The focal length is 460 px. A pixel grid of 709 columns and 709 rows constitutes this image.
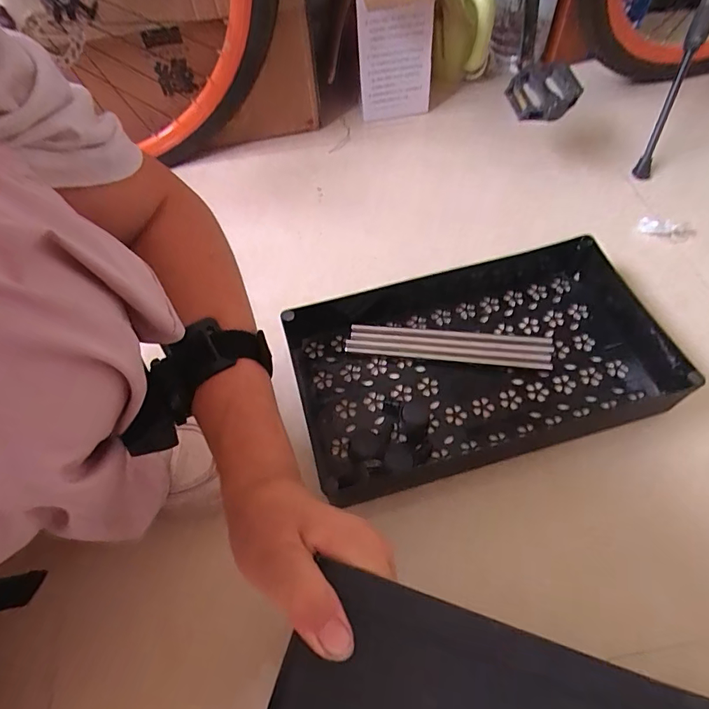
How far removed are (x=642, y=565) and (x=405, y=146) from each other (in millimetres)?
705

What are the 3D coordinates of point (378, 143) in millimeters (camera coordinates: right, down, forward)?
(43, -378, 821)

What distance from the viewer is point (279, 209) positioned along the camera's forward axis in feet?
2.478

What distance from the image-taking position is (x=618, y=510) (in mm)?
473

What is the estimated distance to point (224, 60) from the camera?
26.99 inches

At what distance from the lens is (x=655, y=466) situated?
489 millimetres

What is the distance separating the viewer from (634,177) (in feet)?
2.415

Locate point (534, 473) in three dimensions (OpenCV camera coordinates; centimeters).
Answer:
(19.1, 12.6, 48.8)

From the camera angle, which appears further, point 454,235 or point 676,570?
point 454,235

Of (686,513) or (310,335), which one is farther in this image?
(310,335)

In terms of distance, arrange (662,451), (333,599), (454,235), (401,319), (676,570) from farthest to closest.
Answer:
(454,235) → (401,319) → (662,451) → (676,570) → (333,599)

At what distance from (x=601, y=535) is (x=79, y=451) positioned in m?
0.484

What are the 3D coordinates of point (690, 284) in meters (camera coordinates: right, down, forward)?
(0.445, -0.093, 0.608)

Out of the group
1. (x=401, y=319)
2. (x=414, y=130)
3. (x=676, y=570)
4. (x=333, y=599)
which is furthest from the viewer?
(x=414, y=130)

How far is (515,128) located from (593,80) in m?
0.247

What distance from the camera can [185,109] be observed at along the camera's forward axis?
750 millimetres

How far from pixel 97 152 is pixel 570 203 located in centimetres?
66.5

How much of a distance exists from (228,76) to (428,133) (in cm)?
34.3

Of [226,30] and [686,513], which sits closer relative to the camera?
[686,513]

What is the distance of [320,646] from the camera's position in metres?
0.187

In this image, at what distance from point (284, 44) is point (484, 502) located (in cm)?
77.5

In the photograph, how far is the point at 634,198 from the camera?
712 mm

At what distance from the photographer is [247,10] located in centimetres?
62.2
